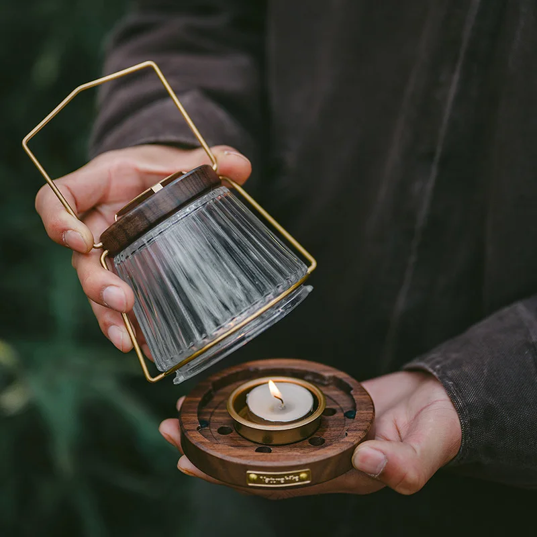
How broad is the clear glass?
8.8 centimeters.
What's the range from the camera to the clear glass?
45.0 centimeters.
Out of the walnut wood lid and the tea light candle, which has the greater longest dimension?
The walnut wood lid.
